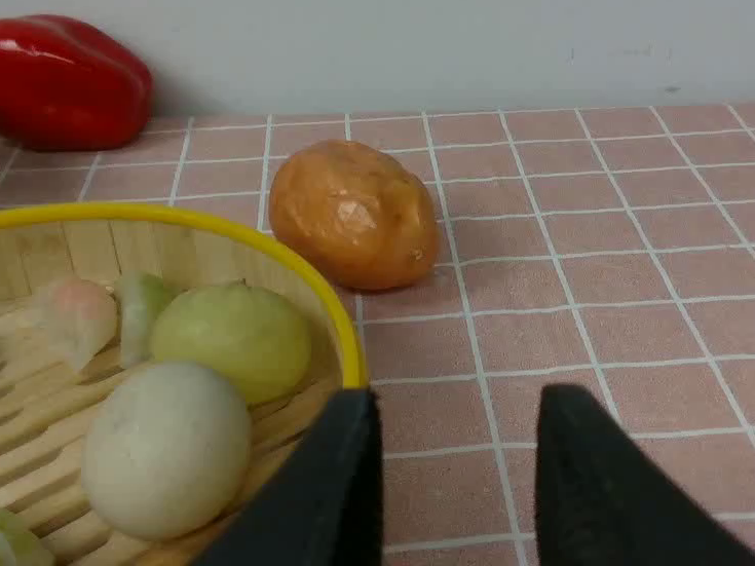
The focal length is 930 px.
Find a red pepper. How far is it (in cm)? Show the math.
Pixel: (65, 84)
Edges: (63, 16), (63, 150)
Size in pixels = 150 - 16 = 134 px
Real size ~ 7.5 cm
Depth = focal length * real size / size in pixels = 930 * 7.5 / 134 = 52.1 cm
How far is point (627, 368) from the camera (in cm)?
38.1
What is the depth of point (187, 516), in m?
0.268
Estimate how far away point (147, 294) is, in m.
0.361
